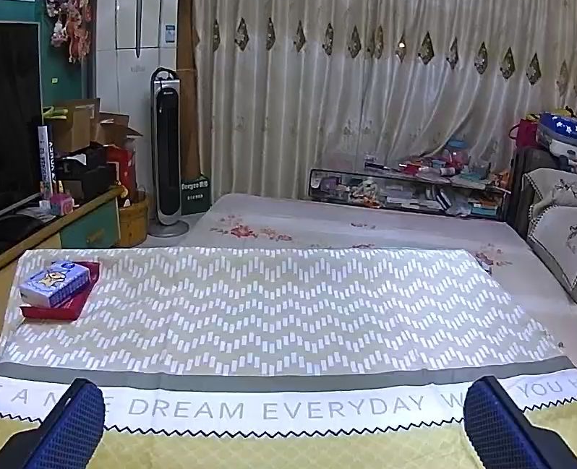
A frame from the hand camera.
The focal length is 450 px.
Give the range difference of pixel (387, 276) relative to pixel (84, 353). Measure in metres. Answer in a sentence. The distance from the camera to pixel (387, 276) minus the distance to pixel (84, 353) comes out to 0.17 meters.
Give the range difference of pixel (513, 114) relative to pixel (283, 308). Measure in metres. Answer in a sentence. The distance from the camera to pixel (513, 114) minus the distance to pixel (283, 308) comes out to 2.25 meters.
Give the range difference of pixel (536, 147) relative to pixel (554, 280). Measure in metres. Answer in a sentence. The distance from the camera to pixel (536, 147) minus the distance to pixel (554, 280) comes out to 0.60 meters.
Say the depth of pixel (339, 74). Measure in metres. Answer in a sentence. Looking through the camera, pixel (339, 74) is about 2.88 meters away.
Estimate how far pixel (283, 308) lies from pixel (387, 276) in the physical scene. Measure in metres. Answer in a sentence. The Euclidean distance from pixel (387, 276) to pixel (283, 308) measures 0.15 meters.
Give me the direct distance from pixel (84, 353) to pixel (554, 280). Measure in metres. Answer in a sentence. The actual distance between pixel (84, 353) and pixel (554, 280) is close to 2.06 meters.
